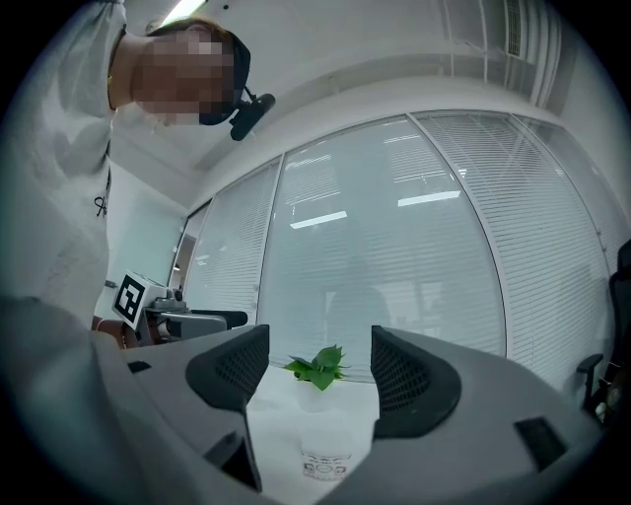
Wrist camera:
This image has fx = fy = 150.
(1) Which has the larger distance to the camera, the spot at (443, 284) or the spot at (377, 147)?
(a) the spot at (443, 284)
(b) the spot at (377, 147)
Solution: b
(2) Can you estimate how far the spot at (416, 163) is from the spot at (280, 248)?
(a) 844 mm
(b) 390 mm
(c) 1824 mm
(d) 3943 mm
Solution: a
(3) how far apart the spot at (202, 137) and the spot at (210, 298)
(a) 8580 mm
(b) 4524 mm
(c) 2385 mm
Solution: c
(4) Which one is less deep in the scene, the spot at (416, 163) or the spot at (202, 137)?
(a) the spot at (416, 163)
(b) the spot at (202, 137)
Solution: a
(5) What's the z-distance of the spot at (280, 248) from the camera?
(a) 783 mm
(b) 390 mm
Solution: a
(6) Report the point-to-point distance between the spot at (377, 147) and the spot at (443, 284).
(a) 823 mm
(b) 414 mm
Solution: a
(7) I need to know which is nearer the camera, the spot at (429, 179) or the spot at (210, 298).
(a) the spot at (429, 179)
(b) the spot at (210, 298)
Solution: a
